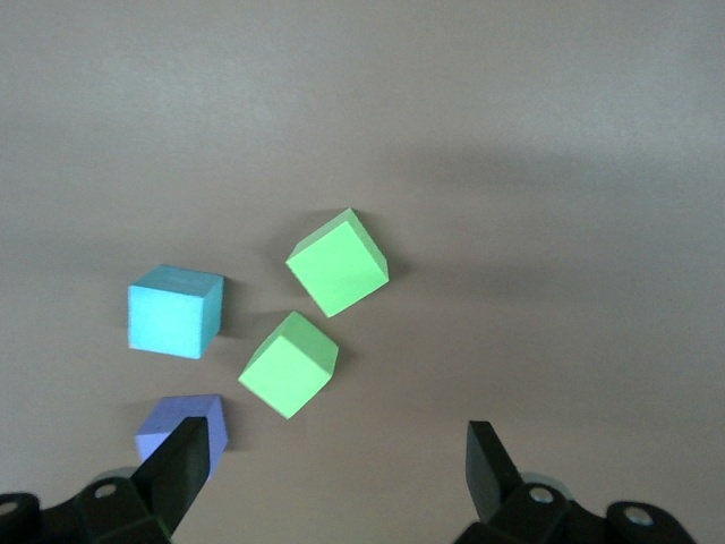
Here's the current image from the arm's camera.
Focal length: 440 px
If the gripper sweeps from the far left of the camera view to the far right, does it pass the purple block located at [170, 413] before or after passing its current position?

Before.

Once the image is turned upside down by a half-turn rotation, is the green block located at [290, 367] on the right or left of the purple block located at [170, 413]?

Left.

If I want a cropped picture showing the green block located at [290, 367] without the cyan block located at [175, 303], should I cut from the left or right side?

Left.

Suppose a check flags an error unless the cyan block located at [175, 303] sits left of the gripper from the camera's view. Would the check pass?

Yes.

